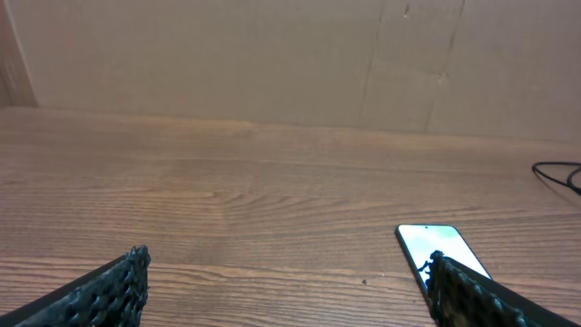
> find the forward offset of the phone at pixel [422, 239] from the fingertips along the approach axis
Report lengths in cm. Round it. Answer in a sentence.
The along-axis distance from the fingertips to the phone at pixel [422, 239] works out to 20 centimetres.
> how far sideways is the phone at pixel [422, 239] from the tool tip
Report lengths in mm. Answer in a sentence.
To line the gripper up with the phone at pixel [422, 239], it needs to move 152 millimetres to the right.
